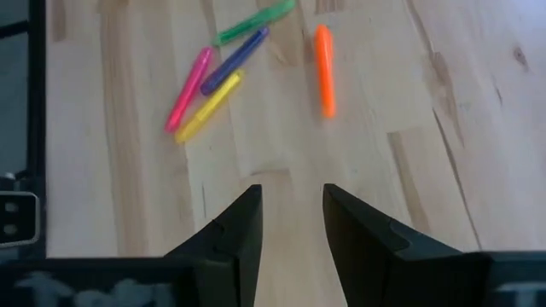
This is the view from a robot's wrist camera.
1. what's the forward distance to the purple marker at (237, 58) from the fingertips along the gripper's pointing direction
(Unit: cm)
18.3 cm
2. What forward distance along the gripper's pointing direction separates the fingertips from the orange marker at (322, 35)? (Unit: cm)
18.4 cm
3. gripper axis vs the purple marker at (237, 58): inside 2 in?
no
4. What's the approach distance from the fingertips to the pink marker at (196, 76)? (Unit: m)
0.176 m
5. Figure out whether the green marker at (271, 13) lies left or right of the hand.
left
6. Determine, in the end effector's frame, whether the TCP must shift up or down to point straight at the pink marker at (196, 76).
up
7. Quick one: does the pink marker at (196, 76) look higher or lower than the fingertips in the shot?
higher
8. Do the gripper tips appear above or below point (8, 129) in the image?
below
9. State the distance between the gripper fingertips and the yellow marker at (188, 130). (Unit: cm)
17.4 cm
